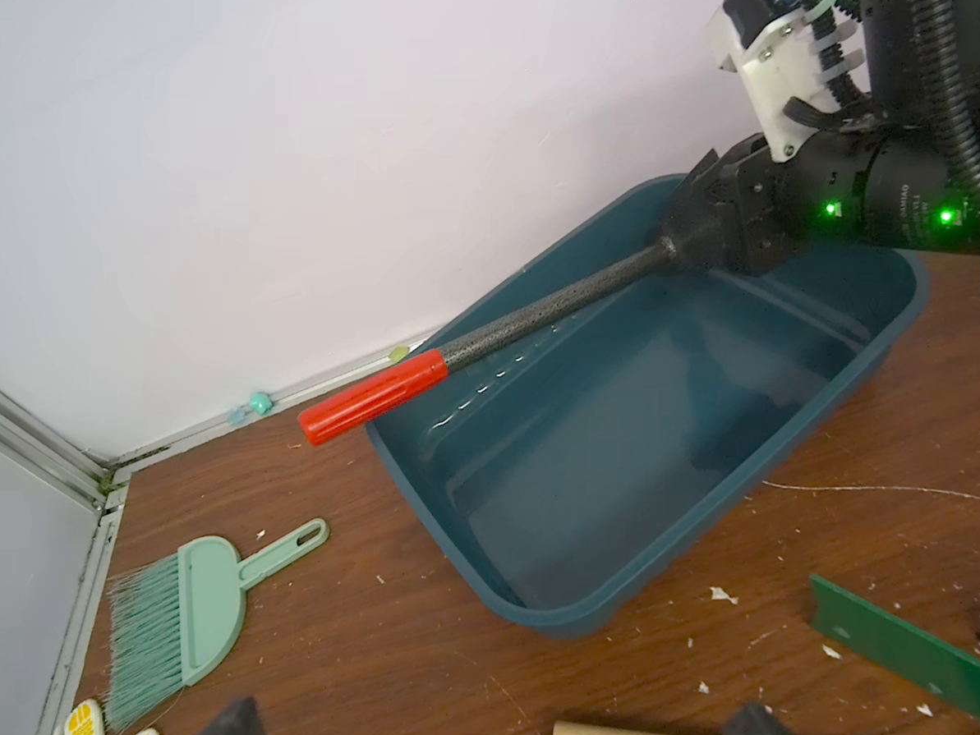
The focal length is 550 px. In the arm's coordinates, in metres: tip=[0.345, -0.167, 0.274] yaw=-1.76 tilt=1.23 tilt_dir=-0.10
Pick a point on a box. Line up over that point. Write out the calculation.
Box: at (560, 618)
Spot straight below the gripper: below the image
Gap right in the image ≈ -0.006 m
Gap up in the image ≈ 0.088 m
Image right, in the arm's axes = (cos(yaw), sin(yaw)) = (cos(-1.76), sin(-1.76)) = (-0.188, -0.982)
Image up, in the arm's axes = (-sin(yaw), cos(yaw)) = (0.982, -0.188)
Move = gap right × image right + gap up × image up = -0.006 × (-0.188, -0.982) + 0.088 × (0.982, -0.188) = (0.088, -0.011) m
Goal = tip + move = (0.345, -0.167) + (0.088, -0.011) = (0.433, -0.178) m
Distance to move = √(0.088² + (-0.011)²) = 0.089 m
Already lined up (within 0.02 m)? 0.089 ≥ 0.02, so no
